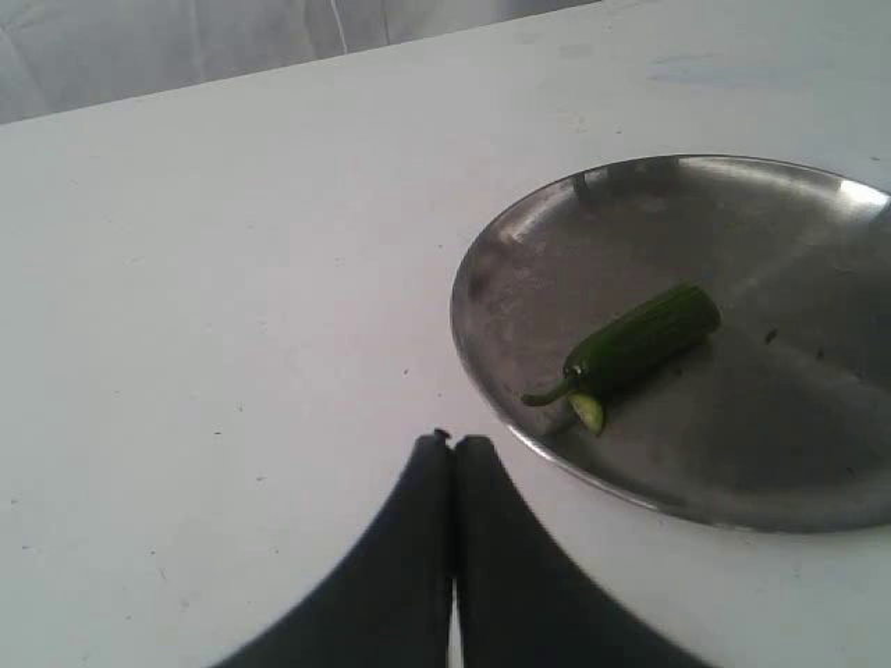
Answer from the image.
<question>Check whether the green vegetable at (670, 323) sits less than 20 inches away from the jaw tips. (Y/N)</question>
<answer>Y</answer>
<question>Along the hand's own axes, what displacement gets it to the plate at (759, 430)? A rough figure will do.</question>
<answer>right 5 inches, then down 3 inches, then forward 6 inches</answer>
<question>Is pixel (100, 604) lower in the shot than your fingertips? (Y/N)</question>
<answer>Y</answer>
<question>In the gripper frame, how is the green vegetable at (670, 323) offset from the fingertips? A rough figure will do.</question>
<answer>right 4 inches, then down 2 inches, then forward 7 inches</answer>
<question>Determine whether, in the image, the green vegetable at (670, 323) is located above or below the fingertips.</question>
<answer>above</answer>
